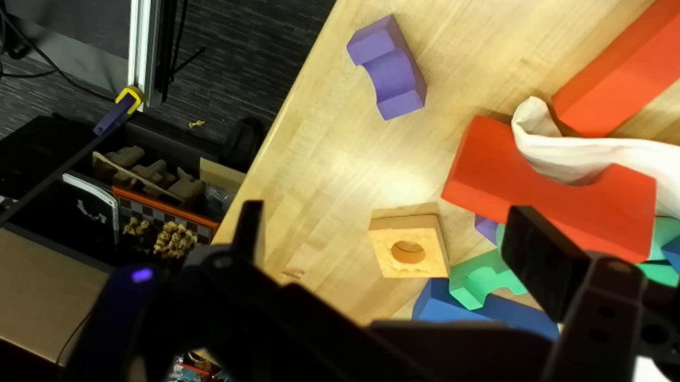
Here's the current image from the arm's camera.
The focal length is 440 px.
> Tell me how wide the purple arch block @ (378, 49) is. Answer in centimetres.
~3.9 cm
> What is the depth value of the purple arch block @ (378, 49) in centimetres?
~35.4 cm
> Sanity check: how long is the purple arch block @ (378, 49) really in centimetres?
~8.0 cm
